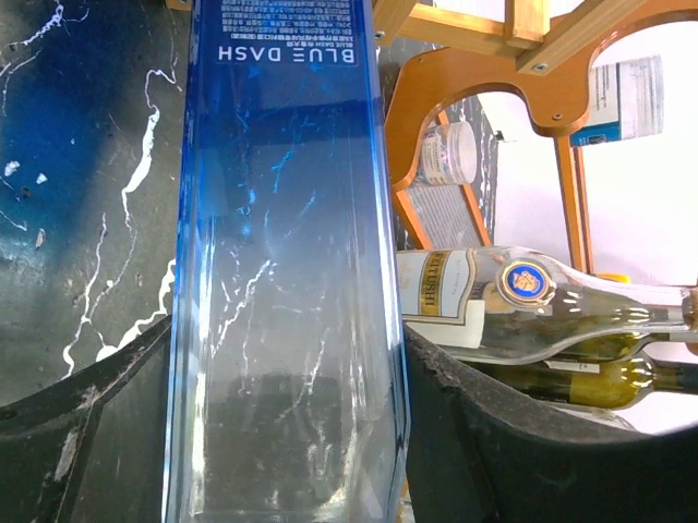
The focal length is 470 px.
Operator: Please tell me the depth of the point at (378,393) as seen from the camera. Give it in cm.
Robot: Looking through the camera, the point at (378,393) is about 11 cm away.
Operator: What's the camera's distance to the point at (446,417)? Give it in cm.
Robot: The point at (446,417) lies at roughly 9 cm from the camera.
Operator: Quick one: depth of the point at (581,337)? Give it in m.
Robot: The point at (581,337) has a depth from the camera of 0.35 m.
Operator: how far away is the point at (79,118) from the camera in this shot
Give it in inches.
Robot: The point at (79,118) lies at roughly 8 in from the camera.
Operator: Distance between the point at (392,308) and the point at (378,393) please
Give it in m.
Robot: In the real scene, the point at (392,308) and the point at (378,393) are separated by 0.02 m, point to point.
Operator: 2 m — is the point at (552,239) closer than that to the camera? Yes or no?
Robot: yes
